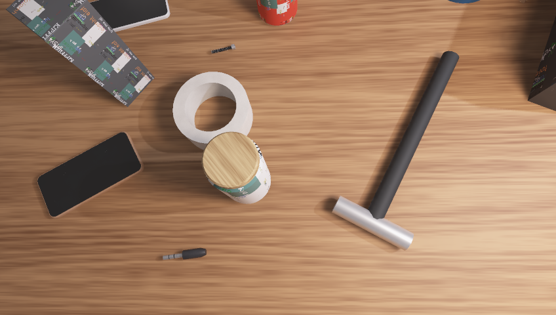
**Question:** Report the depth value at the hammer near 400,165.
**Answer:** 48.8 centimeters

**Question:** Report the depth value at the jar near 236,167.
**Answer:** 38.1 centimeters

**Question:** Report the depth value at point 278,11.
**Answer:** 54.3 centimeters

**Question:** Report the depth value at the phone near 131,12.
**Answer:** 59.8 centimeters

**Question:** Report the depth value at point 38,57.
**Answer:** 59.7 centimeters

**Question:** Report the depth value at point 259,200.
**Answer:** 51.4 centimeters

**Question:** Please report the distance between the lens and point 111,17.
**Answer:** 59.8 centimeters

